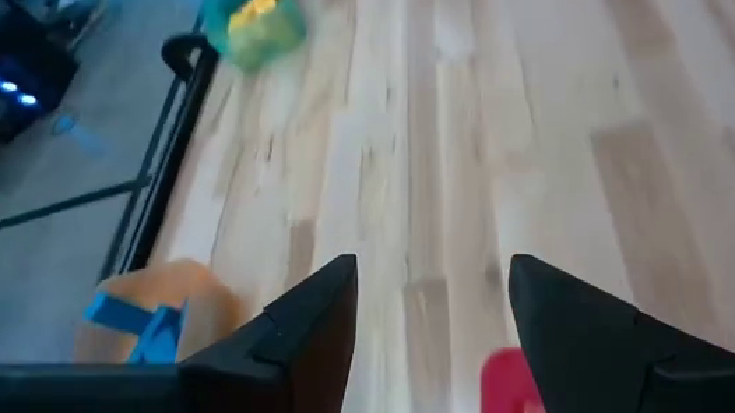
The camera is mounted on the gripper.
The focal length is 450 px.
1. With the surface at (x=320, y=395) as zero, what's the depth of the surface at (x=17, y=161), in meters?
2.918 metres.
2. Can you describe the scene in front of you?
I'm looking over a pale wooden surface made of strips in varying tones, with my dark gripper jaws in the foreground. An orange-tan container with blue pieces is at the lower left, a greenish container with something yellow in it is near the top, and part of a red object shows at the bottom. Beyond the left edge there's a black bar and a grey floor, and the picture is rather blurry.
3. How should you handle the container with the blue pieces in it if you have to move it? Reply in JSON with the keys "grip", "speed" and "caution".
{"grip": "hold it gently but securely by its sides or rim", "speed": "slow", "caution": "keep it upright so the blue pieces don't fall out"}
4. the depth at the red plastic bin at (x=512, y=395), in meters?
0.264 metres.
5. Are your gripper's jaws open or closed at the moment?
Open, with a wide gap.
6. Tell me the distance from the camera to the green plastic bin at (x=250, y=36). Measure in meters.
0.620 metres.
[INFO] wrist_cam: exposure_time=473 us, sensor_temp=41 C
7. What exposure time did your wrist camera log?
The logged exposure time was 473 us.
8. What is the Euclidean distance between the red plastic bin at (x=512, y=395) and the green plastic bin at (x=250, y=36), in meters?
0.552 metres.
